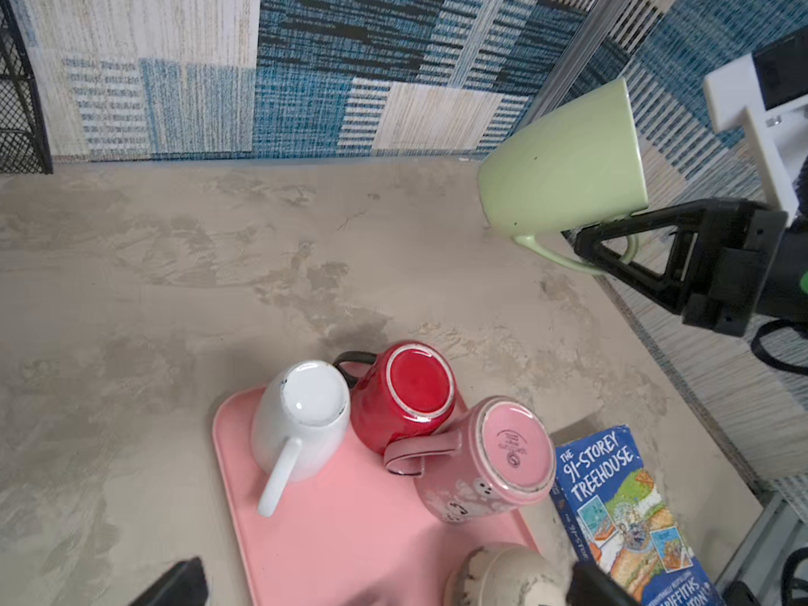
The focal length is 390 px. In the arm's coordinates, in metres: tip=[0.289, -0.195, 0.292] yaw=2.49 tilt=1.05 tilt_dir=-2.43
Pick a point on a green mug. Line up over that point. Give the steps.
Green mug: pixel (559, 179)
Going straight down, the gripper lands at: (270, 567)
Offset right in the image ≈ 0.133 m
Offset up in the image ≈ 0.201 m
Image right, in the arm's axes = (cos(yaw), sin(yaw)) = (cos(2.49), sin(2.49)) = (-0.795, 0.606)
Image up, in the arm's axes = (-sin(yaw), cos(yaw)) = (-0.606, -0.795)
Move = offset right * image right + offset up * image up = 0.133 * (-0.795, 0.606) + 0.201 * (-0.606, -0.795) = (-0.228, -0.079) m
Goal = tip + move = (0.289, -0.195) + (-0.228, -0.079) = (0.061, -0.274) m
Length of the move = sqrt((-0.228)^2 + (-0.079)^2) = 0.241 m
Lined up before the move (within 0.02 m)? 0.241 >= 0.02, so no
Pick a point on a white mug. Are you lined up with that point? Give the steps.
White mug: pixel (300, 425)
Going straight down, the gripper lands at: (270, 567)
Offset right in the image ≈ 0.000 m
Offset up in the image ≈ 0.082 m
Image right, in the arm's axes = (cos(yaw), sin(yaw)) = (cos(2.49), sin(2.49)) = (-0.795, 0.606)
Image up, in the arm's axes = (-sin(yaw), cos(yaw)) = (-0.606, -0.795)
Move = offset right * image right + offset up * image up = 0.000 * (-0.795, 0.606) + 0.082 * (-0.606, -0.795) = (-0.050, -0.065) m
Goal = tip + move = (0.289, -0.195) + (-0.050, -0.065) = (0.239, -0.260) m
Length of the move = sqrt((-0.050)^2 + (-0.065)^2) = 0.082 m
Lined up (within 0.02 m)? 0.082 >= 0.02, so no
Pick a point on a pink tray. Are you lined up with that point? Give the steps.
Pink tray: pixel (353, 556)
Going straight down, the gripper lands at: (270, 567)
Offset right in the image ≈ 0.071 m
Offset up in the image ≈ 0.006 m
Image right, in the arm's axes = (cos(yaw), sin(yaw)) = (cos(2.49), sin(2.49)) = (-0.795, 0.606)
Image up, in the arm's axes = (-sin(yaw), cos(yaw)) = (-0.606, -0.795)
Move = offset right * image right + offset up * image up = 0.071 * (-0.795, 0.606) + 0.006 * (-0.606, -0.795) = (-0.060, 0.038) m
Goal = tip + move = (0.289, -0.195) + (-0.060, 0.038) = (0.229, -0.157) m
Length of the move = sqrt((-0.060)^2 + 0.038^2) = 0.071 m
Lined up (within 0.02 m)? 0.071 >= 0.02, so no
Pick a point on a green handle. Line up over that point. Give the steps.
Green handle: pixel (525, 241)
Going straight down, the gripper lands at: (270, 567)
Offset right in the image ≈ 0.144 m
Offset up in the image ≈ 0.199 m
Image right, in the arm's axes = (cos(yaw), sin(yaw)) = (cos(2.49), sin(2.49)) = (-0.795, 0.606)
Image up, in the arm's axes = (-sin(yaw), cos(yaw)) = (-0.606, -0.795)
Move = offset right * image right + offset up * image up = 0.144 * (-0.795, 0.606) + 0.199 * (-0.606, -0.795) = (-0.235, -0.071) m
Goal = tip + move = (0.289, -0.195) + (-0.235, -0.071) = (0.054, -0.266) m
Length of the move = sqrt((-0.235)^2 + (-0.071)^2) = 0.245 m
Lined up before the move (within 0.02 m)? 0.245 >= 0.02, so no
